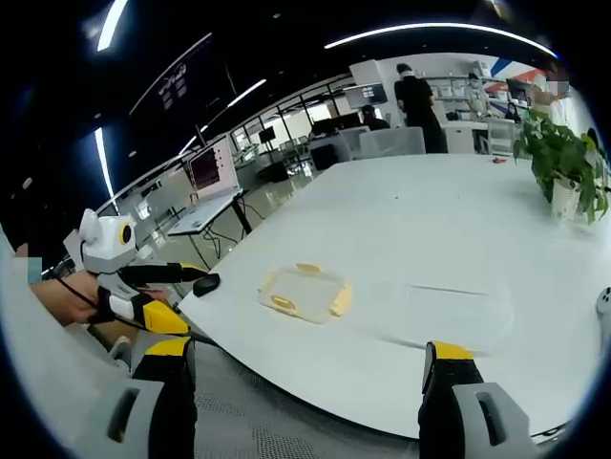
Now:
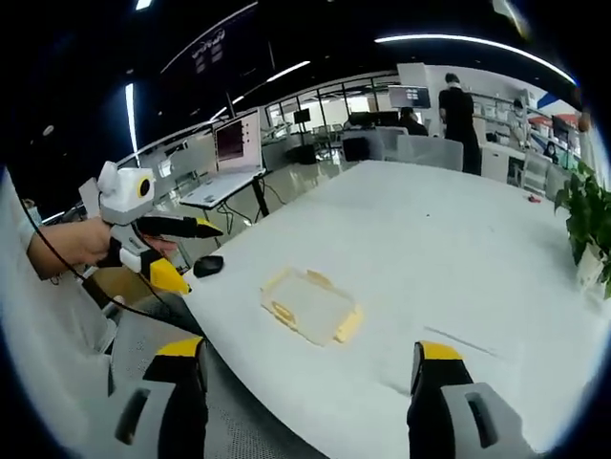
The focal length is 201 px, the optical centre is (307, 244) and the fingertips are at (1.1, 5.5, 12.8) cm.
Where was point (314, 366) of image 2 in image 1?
[318, 342]
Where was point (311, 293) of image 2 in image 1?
[304, 283]
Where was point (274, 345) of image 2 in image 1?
[277, 334]
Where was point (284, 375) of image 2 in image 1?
[292, 356]
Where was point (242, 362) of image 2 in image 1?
[252, 356]
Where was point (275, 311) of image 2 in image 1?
[274, 304]
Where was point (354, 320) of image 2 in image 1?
[346, 294]
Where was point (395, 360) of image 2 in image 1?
[392, 319]
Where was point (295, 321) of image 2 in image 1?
[294, 307]
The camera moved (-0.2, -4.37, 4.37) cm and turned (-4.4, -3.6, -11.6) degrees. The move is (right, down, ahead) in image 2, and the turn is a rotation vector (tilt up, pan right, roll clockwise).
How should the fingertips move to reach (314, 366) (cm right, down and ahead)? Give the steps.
In image 1: (318, 342)
Lens distortion: too large to triangulate
Depth ≈ 25.1 cm
Right of the camera ≈ 1.1 cm
Down from the camera ≈ 17.5 cm
Offset = (right, down, depth) - fingertips = (1.1, 17.5, 25.1) - (1.1, 5.5, 12.8) = (0.0, 12.0, 12.3) cm
Between the fingers? no
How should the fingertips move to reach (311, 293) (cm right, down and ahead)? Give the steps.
In image 1: (304, 283)
Lens distortion: small
With the camera's turn undone = (304, 283) rotated by (4.4, 3.6, 11.6) degrees = (310, 267)
Parallax in y = 267 - 293 = -26 px
Pixels from centre = 267 - 244 = 23 px
Depth = (focal length · move down - pixels from centre · move ahead) / parallax = (201 · (-4.37) - 23 · 4.37) / (-26) = (-878.37 - 100.51) / (-26) = -978.88 / (-26) = 37.6 cm
Right of the camera ≈ 0.9 cm
Down from the camera ≈ 9.3 cm
Offset = (right, down, depth) - fingertips = (0.9, 9.3, 37.6) - (1.1, 5.5, 12.8) = (-0.2, 3.8, 24.8) cm
Between the fingers? no
